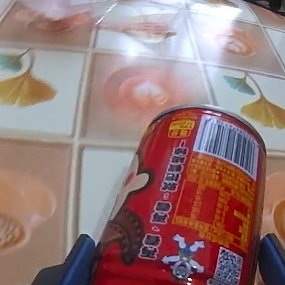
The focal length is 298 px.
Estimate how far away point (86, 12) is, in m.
0.261
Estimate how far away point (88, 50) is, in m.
0.227
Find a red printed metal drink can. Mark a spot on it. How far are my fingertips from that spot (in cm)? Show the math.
Where the fingertips would meet: at (172, 244), depth ≈ 13.1 cm
Red printed metal drink can: at (190, 224), depth ≈ 10.1 cm
Ahead = object depth - fingertip depth = 10.1 - 13.1 = -3.0 cm
Right of the fingertips ≈ 0.6 cm
Down from the fingertips ≈ -1.5 cm
Distance = √(ahead² + right² + down²) = √((-3.0)² + 0.6² + (-1.5)²) = 3.4 cm
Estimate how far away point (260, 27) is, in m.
0.328
